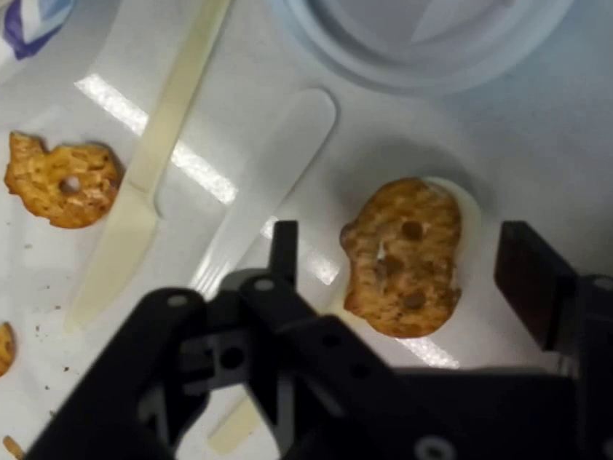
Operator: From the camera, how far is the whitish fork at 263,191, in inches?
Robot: ~7.4 inches
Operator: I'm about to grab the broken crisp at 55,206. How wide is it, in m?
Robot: ~0.041 metres
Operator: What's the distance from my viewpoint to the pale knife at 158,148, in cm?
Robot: ~18.7 centimetres
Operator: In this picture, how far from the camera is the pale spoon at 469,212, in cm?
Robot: ~17.8 centimetres
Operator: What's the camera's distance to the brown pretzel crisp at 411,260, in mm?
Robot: ~181 millimetres
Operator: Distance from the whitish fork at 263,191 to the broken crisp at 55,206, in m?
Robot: ~0.075 metres
